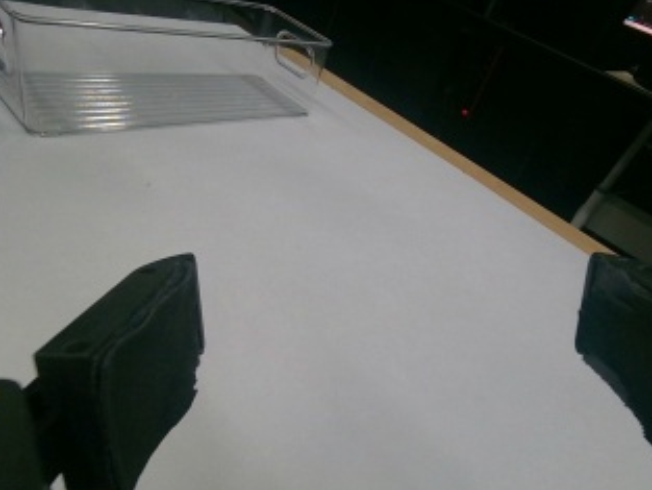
Seen from the camera, which is farther off, the point at (359, 336) or the point at (425, 445)? Format: JSON Answer: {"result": "point at (359, 336)"}
Seen from the camera, which is farther off, the point at (565, 209) or the point at (648, 301)? Format: JSON Answer: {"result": "point at (565, 209)"}
Seen from the camera, which is farther off, the point at (409, 169) or the point at (365, 445)? Format: JSON Answer: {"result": "point at (409, 169)"}
What distance is the point at (553, 94) from the camera at? [cm] Format: JSON Answer: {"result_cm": 165.2}
Distance from the point at (648, 301) to the point at (553, 94)? [cm] Format: JSON Answer: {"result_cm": 186.3}
How long would a straight line from the point at (359, 336) to the point at (565, 209) be? [cm] Format: JSON Answer: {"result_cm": 168.5}
